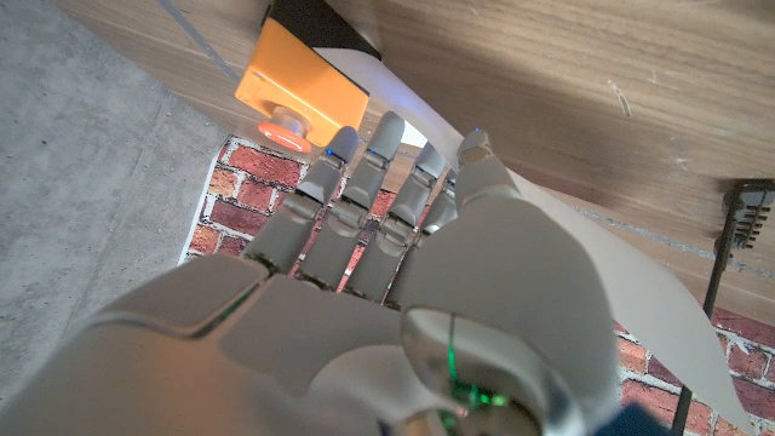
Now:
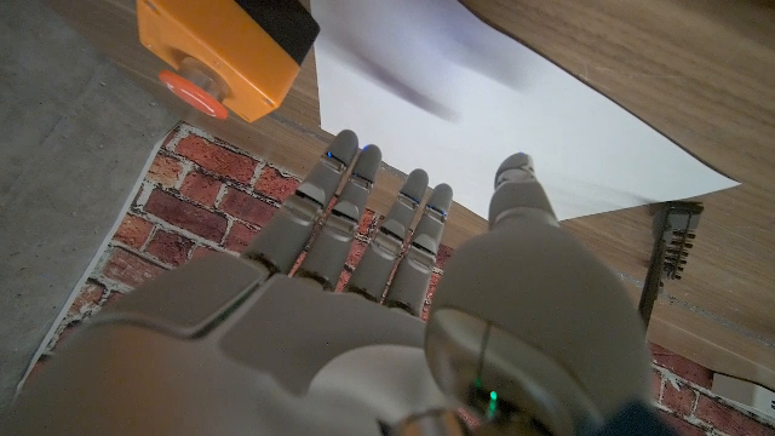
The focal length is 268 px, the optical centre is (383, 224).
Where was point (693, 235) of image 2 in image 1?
[767, 208]
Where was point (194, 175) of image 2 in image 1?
[247, 183]
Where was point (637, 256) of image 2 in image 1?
[704, 228]
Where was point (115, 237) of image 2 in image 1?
[191, 247]
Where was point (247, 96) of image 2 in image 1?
[323, 127]
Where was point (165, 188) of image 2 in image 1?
[225, 198]
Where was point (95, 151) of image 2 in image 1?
[168, 175]
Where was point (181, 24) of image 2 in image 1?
[281, 87]
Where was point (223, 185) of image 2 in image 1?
[274, 190]
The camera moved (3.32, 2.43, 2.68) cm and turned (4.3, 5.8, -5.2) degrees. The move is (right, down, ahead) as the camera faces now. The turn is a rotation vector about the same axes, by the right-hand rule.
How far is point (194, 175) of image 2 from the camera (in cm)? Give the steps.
In image 1: (247, 183)
Lens distortion: small
With the camera's turn undone = (247, 183) rotated by (-4.3, -5.8, 5.2) degrees = (216, 188)
Shift in x = 216 - 194 = 22 px
Pixels from centre = 216 - 383 = -167 px
Depth = (focal length * move right - pixels from centre * move ahead) / shift = (268 * 3.32 - (-167) * 2.68) / 22 = (889.76 - (-447.56)) / 22 = 1337.32 / 22 = 60.8 cm
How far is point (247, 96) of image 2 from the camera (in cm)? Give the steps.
In image 1: (323, 127)
Lens distortion: small, but non-square pixels can throw off triangulation
Depth ~ 18.3 cm
